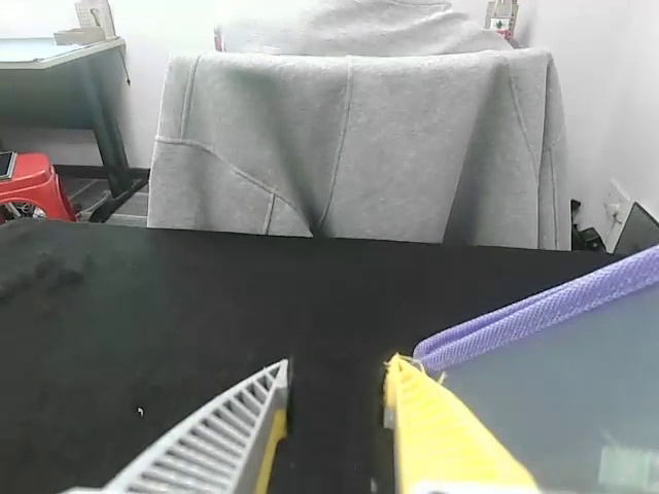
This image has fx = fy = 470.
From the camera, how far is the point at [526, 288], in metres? 0.426
